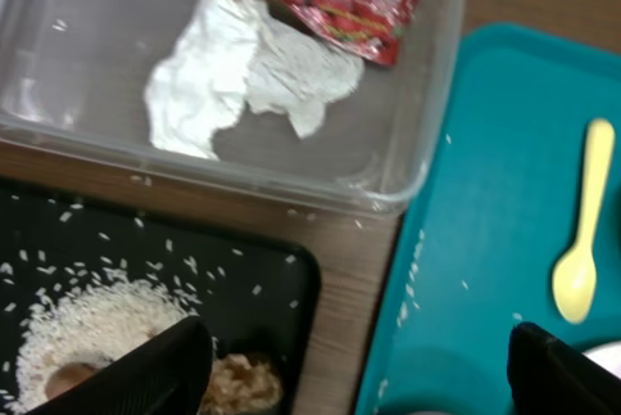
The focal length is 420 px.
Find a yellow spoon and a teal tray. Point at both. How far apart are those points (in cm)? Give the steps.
Yellow spoon: at (575, 273), depth ~ 31.5 cm
Teal tray: at (486, 233), depth ~ 32.5 cm
Offset across the image ~ 7.1 cm
Depth offset = 32.5 - 31.5 = 1.0 cm
Distance = sqrt(offset across the image**2 + depth offset**2) = sqrt(7.1**2 + 1.0**2) = 7.2 cm
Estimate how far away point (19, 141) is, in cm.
30.5
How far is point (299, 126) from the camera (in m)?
0.306
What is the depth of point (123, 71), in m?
0.318
